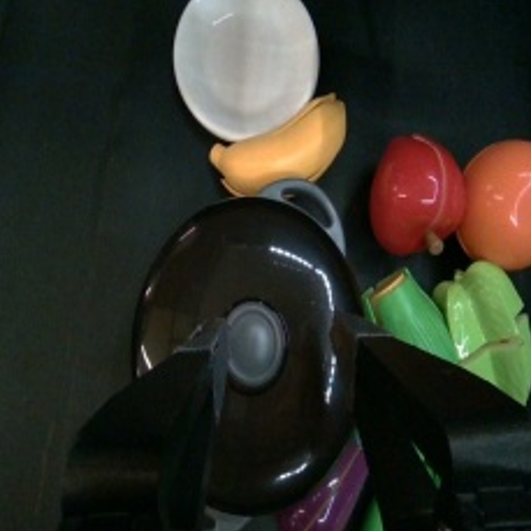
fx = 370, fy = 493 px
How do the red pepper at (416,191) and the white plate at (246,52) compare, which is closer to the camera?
red pepper

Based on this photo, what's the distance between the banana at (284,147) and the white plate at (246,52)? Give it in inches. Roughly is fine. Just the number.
3

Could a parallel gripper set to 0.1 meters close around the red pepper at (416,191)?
yes

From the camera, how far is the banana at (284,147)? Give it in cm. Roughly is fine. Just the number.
22

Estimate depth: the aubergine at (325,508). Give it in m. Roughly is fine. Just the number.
0.19

